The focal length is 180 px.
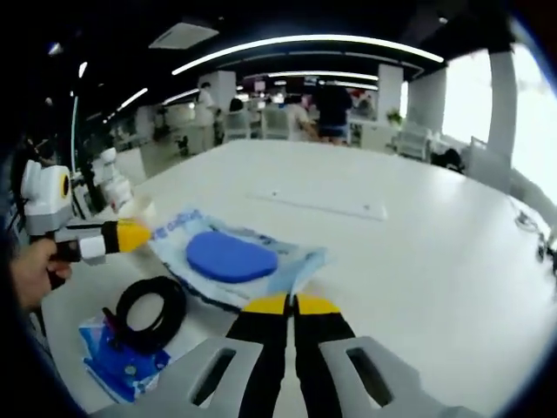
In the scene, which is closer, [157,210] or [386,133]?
[157,210]

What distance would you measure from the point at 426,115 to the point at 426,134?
205.5 cm

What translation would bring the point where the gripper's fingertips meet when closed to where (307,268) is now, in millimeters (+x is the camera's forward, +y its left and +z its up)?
(23, -5, 8)

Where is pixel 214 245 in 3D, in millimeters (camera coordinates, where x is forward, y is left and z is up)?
(183, 78, -34)

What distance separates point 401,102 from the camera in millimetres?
3787

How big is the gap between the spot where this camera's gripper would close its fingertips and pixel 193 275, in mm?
104

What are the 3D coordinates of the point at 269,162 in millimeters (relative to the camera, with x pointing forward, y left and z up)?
(599, 62, 167)

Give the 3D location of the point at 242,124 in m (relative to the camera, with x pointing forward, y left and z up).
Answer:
(2.595, 0.710, 1.368)

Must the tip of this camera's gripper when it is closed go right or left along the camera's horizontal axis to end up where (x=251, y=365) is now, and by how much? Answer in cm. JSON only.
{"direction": "left", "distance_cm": 2.4}

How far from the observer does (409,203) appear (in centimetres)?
37.2

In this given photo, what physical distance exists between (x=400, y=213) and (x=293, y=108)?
228.8cm

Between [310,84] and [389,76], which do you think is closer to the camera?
[310,84]

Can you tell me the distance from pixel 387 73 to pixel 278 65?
3167 mm

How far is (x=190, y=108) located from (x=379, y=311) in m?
5.947

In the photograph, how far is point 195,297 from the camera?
0.186 m

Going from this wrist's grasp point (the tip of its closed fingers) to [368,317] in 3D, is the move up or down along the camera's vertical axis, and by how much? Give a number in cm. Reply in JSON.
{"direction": "down", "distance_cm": 5.9}

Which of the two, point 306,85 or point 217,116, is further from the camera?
point 217,116

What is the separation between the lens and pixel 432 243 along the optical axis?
25.4 centimetres

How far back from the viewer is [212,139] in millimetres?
3138

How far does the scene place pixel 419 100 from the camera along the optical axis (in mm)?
3351

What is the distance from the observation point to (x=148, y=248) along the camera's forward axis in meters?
0.251

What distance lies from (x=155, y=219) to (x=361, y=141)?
2.957 meters

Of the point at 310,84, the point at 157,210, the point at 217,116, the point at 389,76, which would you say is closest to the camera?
the point at 157,210

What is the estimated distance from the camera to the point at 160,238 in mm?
182

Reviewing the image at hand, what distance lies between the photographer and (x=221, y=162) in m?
0.626

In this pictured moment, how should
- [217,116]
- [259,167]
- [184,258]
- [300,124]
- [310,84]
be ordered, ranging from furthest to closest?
[217,116], [310,84], [300,124], [259,167], [184,258]

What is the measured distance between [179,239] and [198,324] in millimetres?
101
